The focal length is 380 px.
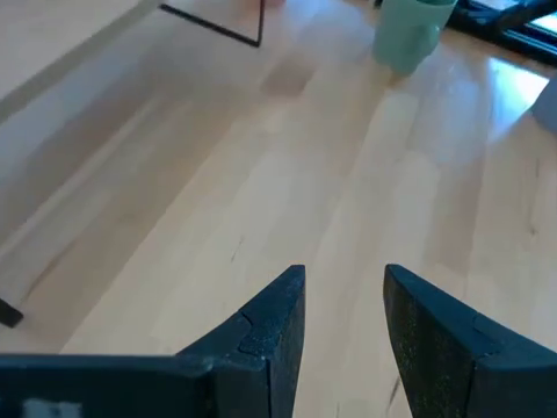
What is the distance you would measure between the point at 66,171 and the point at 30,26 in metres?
0.152

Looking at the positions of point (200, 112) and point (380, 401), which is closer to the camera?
point (380, 401)

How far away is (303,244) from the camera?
34.8cm

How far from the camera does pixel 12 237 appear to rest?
0.323m

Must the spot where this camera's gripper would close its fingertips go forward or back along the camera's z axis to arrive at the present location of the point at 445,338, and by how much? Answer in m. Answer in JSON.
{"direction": "back", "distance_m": 0.043}

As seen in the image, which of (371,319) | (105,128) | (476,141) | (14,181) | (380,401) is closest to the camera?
(380,401)

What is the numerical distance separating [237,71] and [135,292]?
29.2 centimetres

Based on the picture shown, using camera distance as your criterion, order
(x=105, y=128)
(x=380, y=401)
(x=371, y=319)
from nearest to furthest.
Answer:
1. (x=380, y=401)
2. (x=371, y=319)
3. (x=105, y=128)

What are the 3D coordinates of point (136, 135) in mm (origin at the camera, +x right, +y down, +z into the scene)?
(-144, -75, 396)

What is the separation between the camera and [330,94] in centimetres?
46.5

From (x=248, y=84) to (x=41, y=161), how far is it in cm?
23.3

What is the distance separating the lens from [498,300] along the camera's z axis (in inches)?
13.27

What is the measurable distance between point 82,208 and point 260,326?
1.066ft

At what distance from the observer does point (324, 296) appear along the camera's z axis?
1.058 ft

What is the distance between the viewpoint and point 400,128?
1.469 ft

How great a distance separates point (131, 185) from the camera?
1.191 ft

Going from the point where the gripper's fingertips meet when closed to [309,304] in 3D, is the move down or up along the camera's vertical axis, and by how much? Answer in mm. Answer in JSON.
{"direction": "down", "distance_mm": 61}

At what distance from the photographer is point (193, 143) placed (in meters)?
0.399

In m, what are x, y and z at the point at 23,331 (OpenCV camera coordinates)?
(-0.185, 0.089, 0.286)

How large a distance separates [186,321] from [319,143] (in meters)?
0.233

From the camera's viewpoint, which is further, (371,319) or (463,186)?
(463,186)

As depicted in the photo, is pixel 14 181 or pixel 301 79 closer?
pixel 14 181

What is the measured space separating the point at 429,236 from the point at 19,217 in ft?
1.227

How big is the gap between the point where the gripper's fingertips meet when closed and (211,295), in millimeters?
224

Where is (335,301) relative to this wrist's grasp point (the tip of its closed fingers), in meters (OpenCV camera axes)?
(0.031, 0.060, 0.213)

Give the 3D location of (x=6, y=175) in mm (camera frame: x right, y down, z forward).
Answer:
(-242, -30, 354)

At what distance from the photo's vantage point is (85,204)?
0.347m
